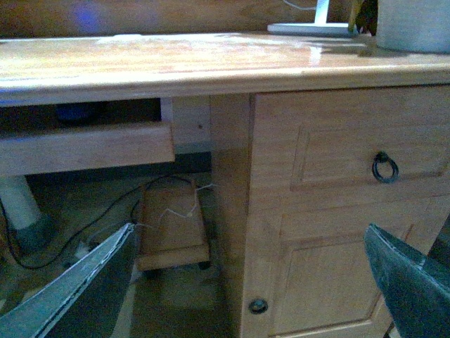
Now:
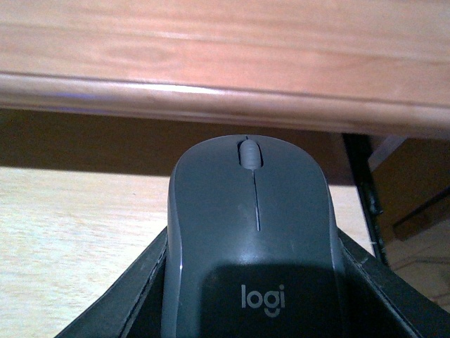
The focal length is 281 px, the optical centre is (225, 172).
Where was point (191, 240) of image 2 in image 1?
out of view
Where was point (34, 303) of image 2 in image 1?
out of view
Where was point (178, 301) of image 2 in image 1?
out of view
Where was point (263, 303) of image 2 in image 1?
out of view
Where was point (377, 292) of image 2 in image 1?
on the gripper
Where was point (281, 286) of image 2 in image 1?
out of view
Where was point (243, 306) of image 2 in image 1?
out of view
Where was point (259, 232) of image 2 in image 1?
out of view
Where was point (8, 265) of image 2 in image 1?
out of view
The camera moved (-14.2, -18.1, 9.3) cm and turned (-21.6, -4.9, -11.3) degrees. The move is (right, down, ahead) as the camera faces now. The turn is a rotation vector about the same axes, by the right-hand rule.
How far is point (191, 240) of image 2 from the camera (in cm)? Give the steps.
Same point in image 1: out of view, so can't triangulate
Depth by eye: about 7.8 cm
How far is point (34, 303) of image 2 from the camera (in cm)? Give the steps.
Same point in image 1: out of view, so can't triangulate
Depth by eye: about 14.7 cm
